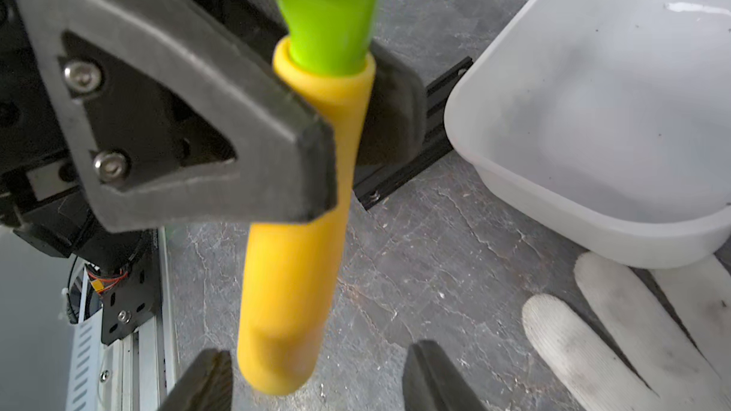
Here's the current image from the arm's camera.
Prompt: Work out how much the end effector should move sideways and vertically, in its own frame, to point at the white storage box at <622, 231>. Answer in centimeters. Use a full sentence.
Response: To line the gripper up with the white storage box at <622, 231> in its own frame, it should move 14.7 cm to the right and 3.3 cm down.

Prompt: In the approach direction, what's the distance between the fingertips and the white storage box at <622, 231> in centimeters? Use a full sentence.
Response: The forward offset of the white storage box at <622, 231> from the gripper's fingertips along the gripper's pointing direction is 9.7 cm.

